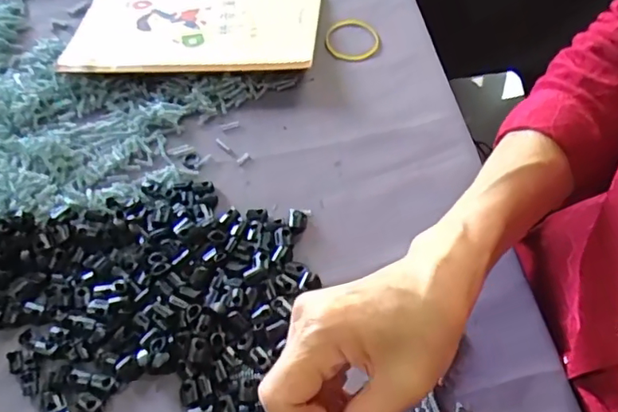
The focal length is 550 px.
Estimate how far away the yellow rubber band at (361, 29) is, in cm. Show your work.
Edge pixels: (324, 41), (382, 41)
True size ≈ 5.0 cm
Size in the image = 382 - 324 = 58 px
Distance from the camera = focal length · true size / size in the image = 550 · 5.0 / 58 = 47.4 cm
